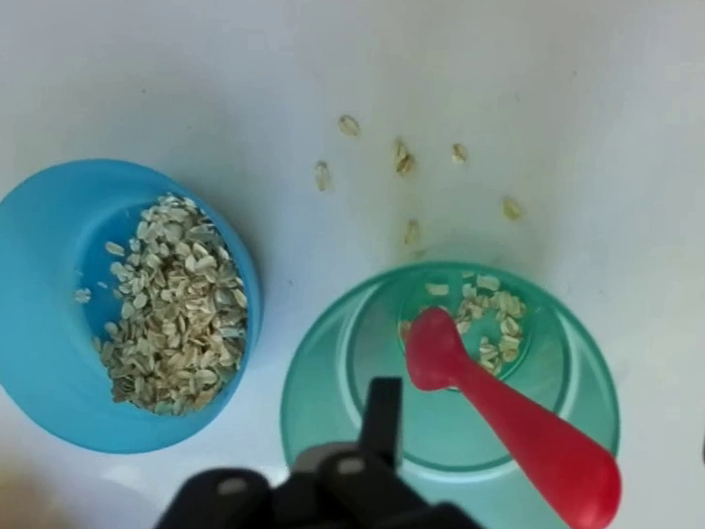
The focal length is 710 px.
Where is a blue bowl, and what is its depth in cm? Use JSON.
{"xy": [22, 306], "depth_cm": 30.7}
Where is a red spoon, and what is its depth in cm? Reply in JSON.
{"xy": [534, 432], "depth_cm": 19.1}
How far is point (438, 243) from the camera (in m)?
0.311
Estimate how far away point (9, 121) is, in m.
0.322
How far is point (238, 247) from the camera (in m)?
0.290
